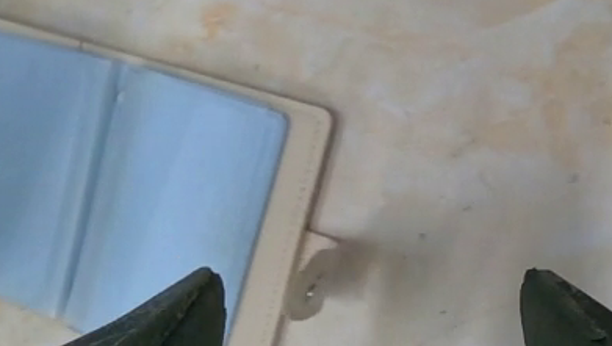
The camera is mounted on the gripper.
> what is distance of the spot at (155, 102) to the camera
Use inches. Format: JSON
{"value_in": 10}
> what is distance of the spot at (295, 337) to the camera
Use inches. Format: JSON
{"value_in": 9}
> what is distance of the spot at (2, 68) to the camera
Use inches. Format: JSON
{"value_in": 11}
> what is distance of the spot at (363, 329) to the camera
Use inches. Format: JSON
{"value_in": 9}
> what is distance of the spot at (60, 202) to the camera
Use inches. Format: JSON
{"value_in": 10}
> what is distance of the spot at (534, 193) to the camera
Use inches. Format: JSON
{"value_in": 8}
